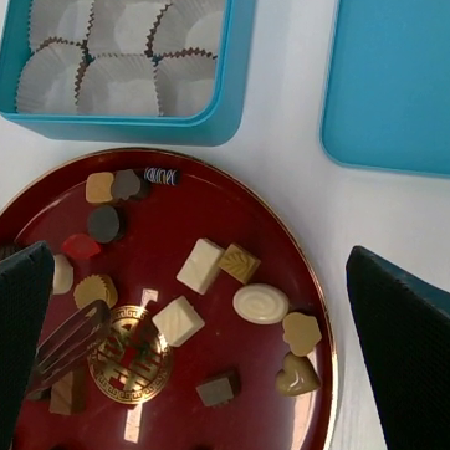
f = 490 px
The way the teal box at (209, 128) must go, vertically in the frame, to land at the red plate at (267, 439) is down.
Best lateral move for the gripper to line up with the gold emblem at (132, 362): left.
In the image, the teal box at (209, 128) is, relative to the gold emblem, on the right.
From the jaws, the red plate at (267, 439) is off to the right as seen in the photo.
The answer for where the gold emblem is vertically in the image relative to the red plate at (267, 439) is up.
